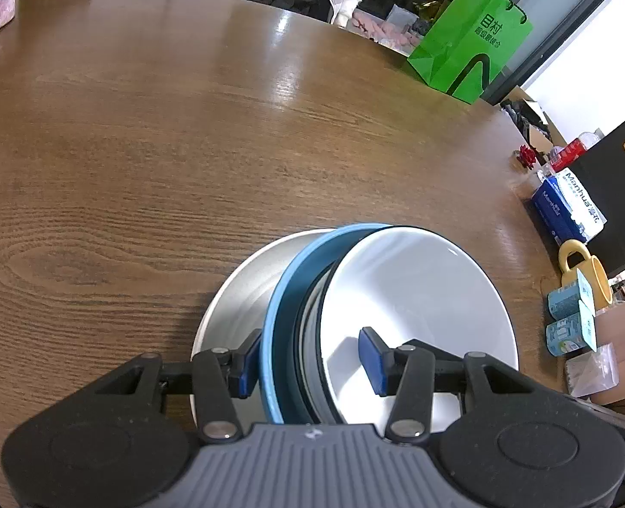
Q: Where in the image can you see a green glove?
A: I can't tell, because I don't see any green glove.
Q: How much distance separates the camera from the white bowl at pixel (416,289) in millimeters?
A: Approximately 167 mm.
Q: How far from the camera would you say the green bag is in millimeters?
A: It's 472 mm away.
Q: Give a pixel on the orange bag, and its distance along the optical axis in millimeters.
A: I can't find the orange bag in this picture.
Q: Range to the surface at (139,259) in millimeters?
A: 201 mm.
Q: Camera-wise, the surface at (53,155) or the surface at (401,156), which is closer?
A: It's the surface at (53,155).
